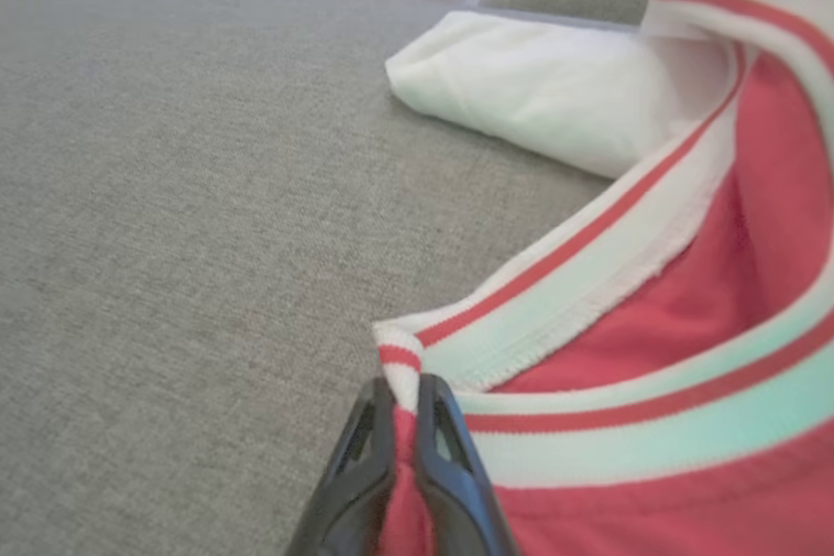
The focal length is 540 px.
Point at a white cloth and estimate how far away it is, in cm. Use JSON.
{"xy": [585, 93], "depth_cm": 14.0}
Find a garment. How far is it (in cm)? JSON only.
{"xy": [771, 370], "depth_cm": 9.4}
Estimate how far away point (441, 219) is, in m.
0.139
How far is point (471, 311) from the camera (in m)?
0.113
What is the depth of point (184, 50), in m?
0.217
